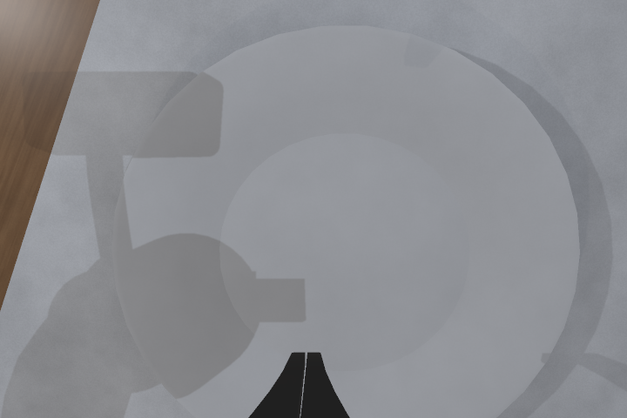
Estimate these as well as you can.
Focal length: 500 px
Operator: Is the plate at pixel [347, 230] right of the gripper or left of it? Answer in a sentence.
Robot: With the gripper as reference, the plate at pixel [347, 230] sits to the right.
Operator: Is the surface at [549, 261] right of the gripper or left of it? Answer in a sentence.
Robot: With the gripper as reference, the surface at [549, 261] sits to the right.
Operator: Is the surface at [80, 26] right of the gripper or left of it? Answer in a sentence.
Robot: With the gripper as reference, the surface at [80, 26] sits to the left.
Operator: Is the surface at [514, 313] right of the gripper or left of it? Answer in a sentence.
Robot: With the gripper as reference, the surface at [514, 313] sits to the right.
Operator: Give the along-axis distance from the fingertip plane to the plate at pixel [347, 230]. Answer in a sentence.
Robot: Along where the gripper points, the separation between its tips and the plate at pixel [347, 230] is 0.115 m.
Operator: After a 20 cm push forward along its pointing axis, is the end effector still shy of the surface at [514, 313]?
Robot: no
